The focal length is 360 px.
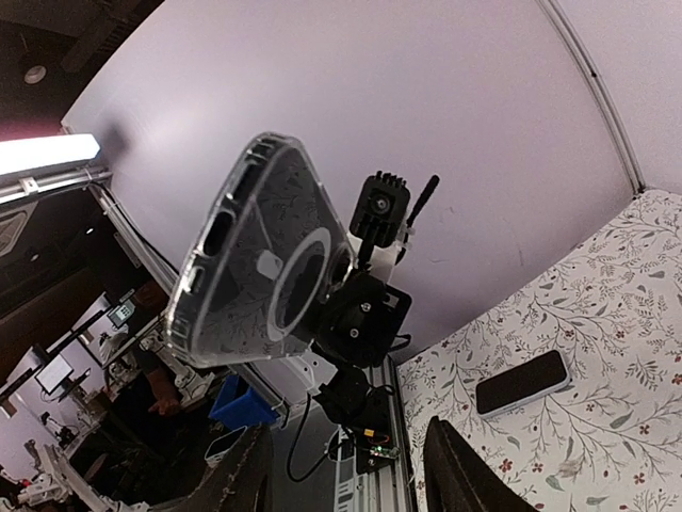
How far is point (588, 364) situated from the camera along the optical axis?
42.0 cm

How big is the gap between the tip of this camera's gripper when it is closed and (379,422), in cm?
54.8

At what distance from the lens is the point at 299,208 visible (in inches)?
4.74

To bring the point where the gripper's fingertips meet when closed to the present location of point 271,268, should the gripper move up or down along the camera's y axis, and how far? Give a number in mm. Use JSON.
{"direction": "up", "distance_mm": 48}

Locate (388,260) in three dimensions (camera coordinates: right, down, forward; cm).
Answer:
(3.6, 0.5, 28.2)

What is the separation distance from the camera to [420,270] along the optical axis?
0.748 metres

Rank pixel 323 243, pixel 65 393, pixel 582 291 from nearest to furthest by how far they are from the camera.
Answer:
pixel 323 243 → pixel 582 291 → pixel 65 393

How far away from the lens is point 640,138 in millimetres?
567

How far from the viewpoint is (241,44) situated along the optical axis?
24.16 inches

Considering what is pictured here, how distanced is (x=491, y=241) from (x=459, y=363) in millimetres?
266

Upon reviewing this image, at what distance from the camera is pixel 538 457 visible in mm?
362

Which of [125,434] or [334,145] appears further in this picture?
[125,434]

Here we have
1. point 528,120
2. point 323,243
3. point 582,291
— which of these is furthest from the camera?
point 528,120

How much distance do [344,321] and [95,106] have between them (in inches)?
31.11

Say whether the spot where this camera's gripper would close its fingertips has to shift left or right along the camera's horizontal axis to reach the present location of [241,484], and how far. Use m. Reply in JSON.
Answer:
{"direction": "left", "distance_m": 0.025}

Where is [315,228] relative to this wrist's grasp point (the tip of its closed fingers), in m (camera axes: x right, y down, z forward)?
(-0.012, -0.062, 0.046)

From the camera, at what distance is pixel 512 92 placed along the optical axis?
0.628 meters

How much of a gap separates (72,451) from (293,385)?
9.614 ft

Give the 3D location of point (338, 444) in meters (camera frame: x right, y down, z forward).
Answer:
(-0.008, 0.364, 0.636)

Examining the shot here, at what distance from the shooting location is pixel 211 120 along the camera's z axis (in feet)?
2.173

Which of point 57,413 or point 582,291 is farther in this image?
point 57,413

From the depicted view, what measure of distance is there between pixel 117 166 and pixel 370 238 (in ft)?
2.282

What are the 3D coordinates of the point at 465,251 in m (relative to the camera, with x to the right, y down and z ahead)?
(0.256, -0.008, 0.732)

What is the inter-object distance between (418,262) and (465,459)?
0.686m

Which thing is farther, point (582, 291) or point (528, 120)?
point (528, 120)

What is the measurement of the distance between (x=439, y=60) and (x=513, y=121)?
0.628 feet

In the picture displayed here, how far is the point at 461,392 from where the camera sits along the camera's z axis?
21.97 inches
